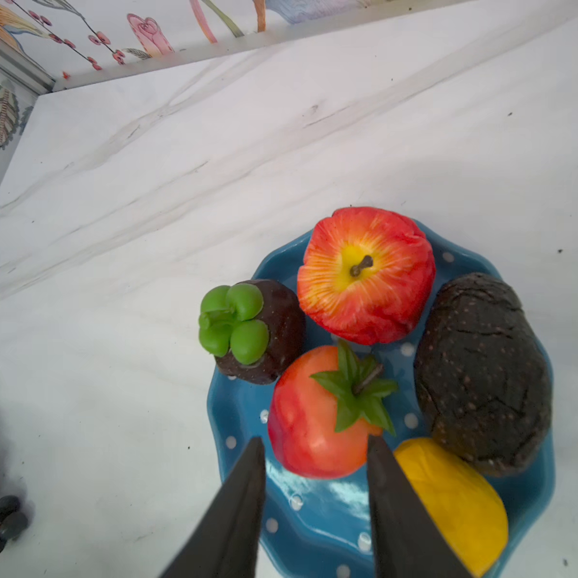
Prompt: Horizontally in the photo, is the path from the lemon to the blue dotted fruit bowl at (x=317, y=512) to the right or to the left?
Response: left

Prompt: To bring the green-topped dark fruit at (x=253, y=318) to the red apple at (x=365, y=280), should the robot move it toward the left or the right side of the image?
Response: right

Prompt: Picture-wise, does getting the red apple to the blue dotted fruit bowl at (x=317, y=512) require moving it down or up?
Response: down

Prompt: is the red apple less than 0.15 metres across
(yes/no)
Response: yes

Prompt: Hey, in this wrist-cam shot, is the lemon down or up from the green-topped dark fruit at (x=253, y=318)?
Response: down

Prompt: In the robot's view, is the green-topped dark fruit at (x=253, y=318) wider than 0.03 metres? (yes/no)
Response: yes

